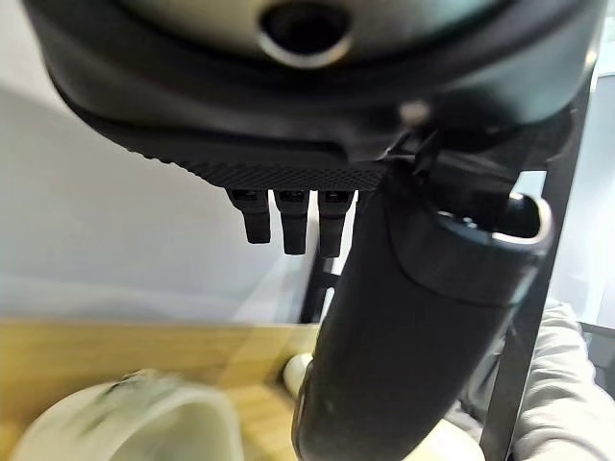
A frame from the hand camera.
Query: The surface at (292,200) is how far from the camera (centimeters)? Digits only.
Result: 15.0
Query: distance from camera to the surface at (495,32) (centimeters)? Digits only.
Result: 3.8
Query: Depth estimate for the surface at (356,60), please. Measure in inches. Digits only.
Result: 1.7
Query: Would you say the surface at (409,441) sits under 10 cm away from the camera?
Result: yes
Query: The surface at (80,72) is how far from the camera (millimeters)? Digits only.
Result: 47
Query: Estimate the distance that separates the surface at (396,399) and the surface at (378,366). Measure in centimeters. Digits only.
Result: 1.0
